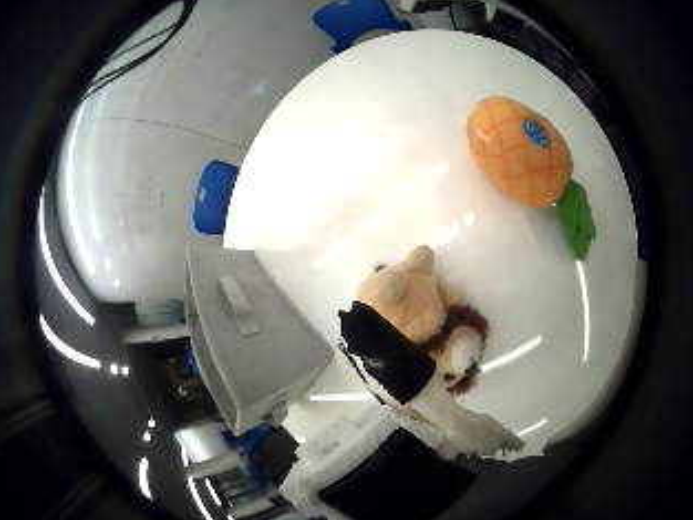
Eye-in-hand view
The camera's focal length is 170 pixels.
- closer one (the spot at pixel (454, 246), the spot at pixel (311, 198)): the spot at pixel (454, 246)
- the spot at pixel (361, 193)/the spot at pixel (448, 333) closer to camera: the spot at pixel (448, 333)
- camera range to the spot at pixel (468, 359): 9.0 cm
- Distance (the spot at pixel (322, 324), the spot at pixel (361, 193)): 20.4 cm
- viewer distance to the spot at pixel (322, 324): 25.4 cm
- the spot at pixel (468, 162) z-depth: 13.7 cm
